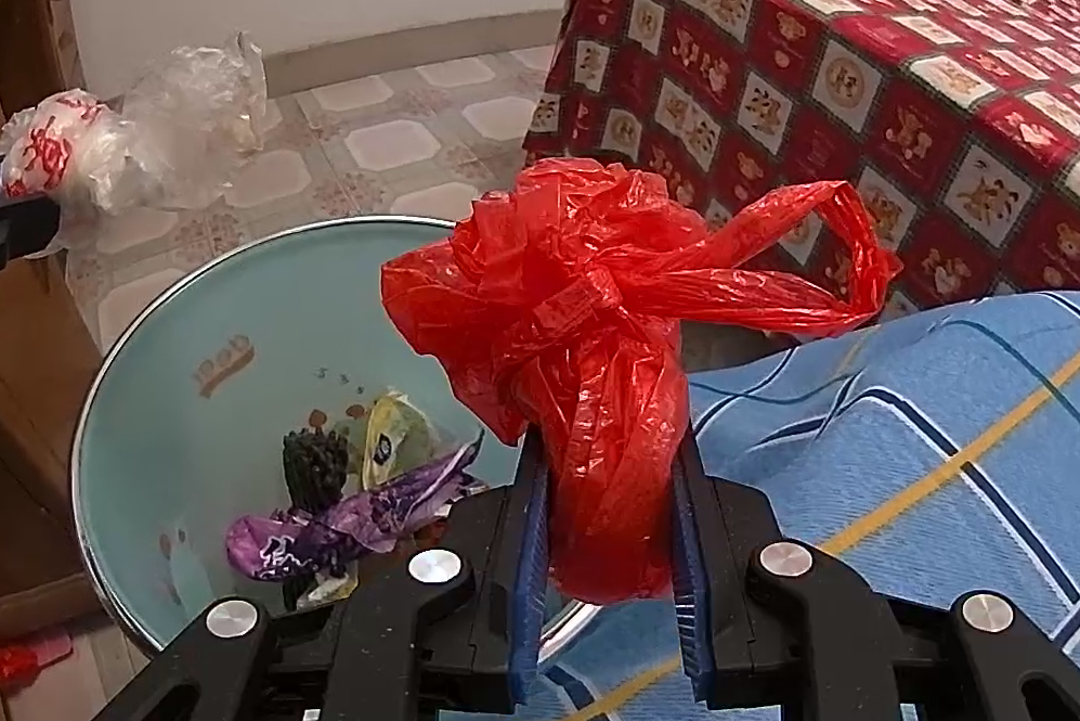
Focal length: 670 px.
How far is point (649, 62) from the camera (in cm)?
95.1
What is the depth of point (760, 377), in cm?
43.9
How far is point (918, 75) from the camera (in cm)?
59.9
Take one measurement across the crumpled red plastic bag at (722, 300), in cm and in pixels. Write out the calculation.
True span ≈ 8.0 cm
Opposite edges: (501, 441), (865, 211)
Span in the image = √((865 − 501)² + (441 − 211)²) = 431 px
